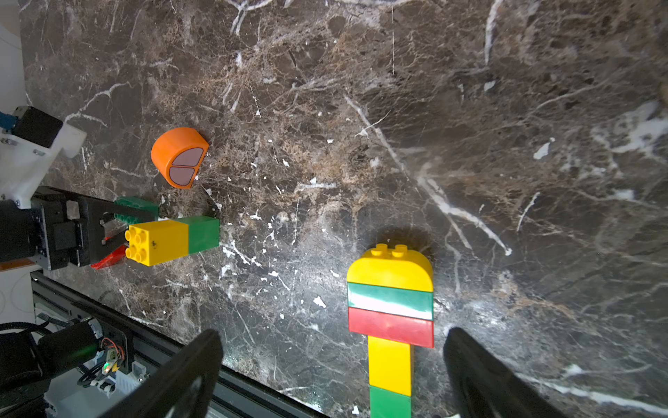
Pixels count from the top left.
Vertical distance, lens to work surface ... 20.2cm.
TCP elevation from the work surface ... 11.9cm.
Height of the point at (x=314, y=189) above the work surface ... 0.0cm.
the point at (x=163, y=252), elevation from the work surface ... 6.4cm.
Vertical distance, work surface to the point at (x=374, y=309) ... 3.2cm.
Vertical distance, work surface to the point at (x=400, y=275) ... 3.2cm.
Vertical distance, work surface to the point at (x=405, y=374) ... 3.1cm.
